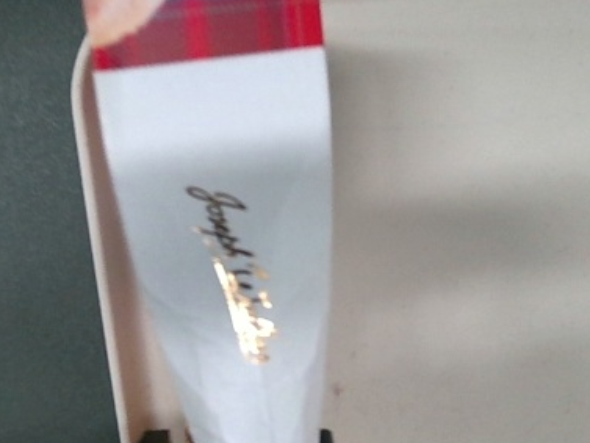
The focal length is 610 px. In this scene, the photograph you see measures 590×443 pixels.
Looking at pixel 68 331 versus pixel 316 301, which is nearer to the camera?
pixel 316 301

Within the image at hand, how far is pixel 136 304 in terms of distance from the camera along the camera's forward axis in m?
0.189

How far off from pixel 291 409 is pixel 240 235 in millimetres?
31

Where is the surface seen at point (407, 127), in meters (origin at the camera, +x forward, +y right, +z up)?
(0.192, 0.035, 0.029)

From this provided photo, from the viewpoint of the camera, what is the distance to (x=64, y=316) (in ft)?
0.618

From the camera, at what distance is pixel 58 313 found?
0.188 metres

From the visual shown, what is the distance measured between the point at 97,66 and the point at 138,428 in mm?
131

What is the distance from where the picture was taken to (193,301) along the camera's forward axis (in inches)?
3.82

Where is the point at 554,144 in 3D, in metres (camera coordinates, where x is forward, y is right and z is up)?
(0.197, 0.083, 0.024)

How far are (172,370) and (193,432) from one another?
0.013 meters

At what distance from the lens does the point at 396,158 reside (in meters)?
0.192

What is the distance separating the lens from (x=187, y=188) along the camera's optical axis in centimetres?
9.3

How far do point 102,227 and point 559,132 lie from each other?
0.479 ft

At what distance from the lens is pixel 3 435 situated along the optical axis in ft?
0.620

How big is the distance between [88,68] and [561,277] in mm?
162

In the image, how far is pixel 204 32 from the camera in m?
0.090

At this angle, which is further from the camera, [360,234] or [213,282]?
[360,234]

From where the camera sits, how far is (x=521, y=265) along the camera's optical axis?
0.653ft

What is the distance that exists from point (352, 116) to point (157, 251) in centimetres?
10.9

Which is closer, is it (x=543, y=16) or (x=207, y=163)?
(x=207, y=163)

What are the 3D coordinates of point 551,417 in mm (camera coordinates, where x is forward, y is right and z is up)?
(204, 87, -66)
